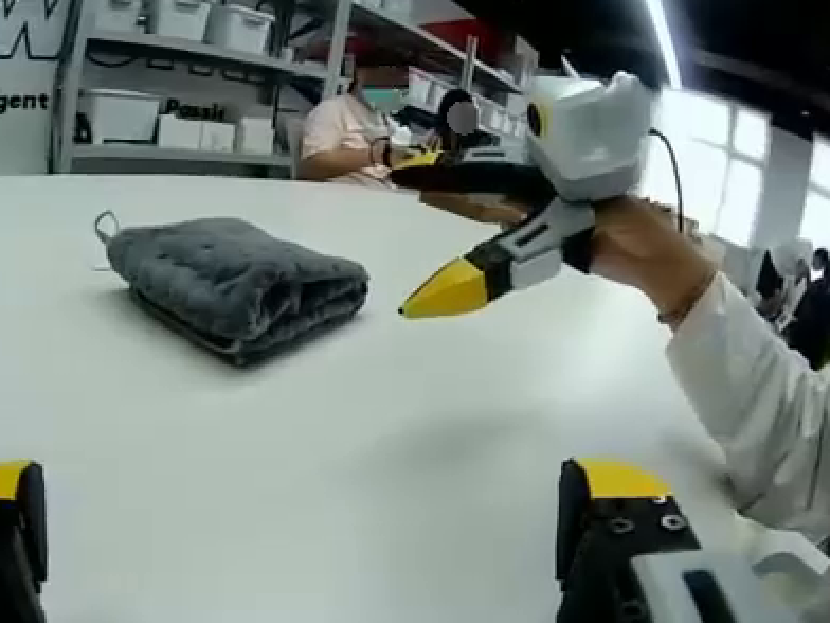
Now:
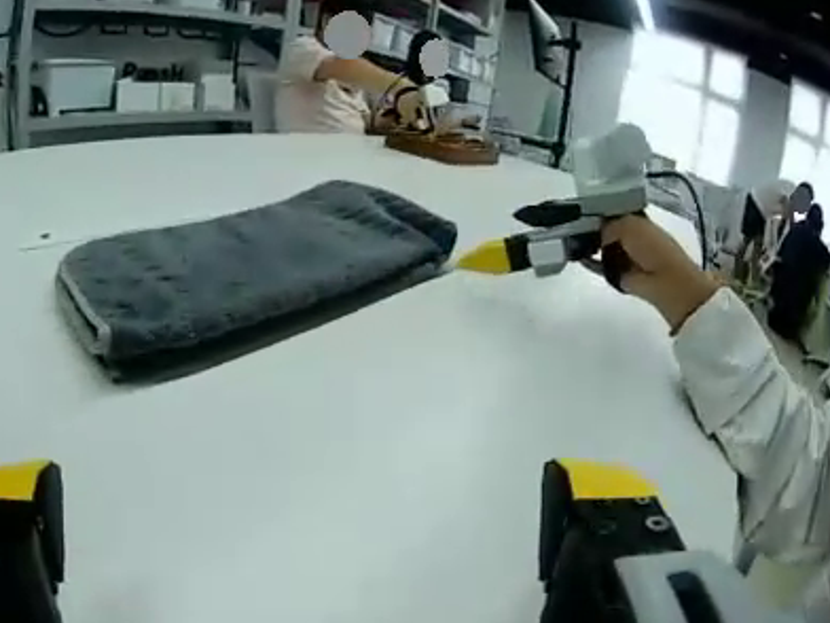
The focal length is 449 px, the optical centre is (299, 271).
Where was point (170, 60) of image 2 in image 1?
[212, 100]
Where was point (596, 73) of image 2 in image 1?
hidden
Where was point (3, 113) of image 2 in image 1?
[45, 136]
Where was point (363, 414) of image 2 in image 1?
[421, 420]
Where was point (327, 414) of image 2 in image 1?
[392, 418]
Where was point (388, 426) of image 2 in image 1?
[442, 431]
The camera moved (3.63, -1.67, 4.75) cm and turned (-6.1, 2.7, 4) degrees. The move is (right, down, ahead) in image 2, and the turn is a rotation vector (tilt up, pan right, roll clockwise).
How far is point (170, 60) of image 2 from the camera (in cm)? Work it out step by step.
Match in image 1: (212, 100)
Lens distortion: too large to triangulate
Estimated depth ≈ 261.1 cm
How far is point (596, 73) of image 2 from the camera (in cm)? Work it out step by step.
Match in image 1: hidden, so can't triangulate
Estimated depth ≈ 458.5 cm
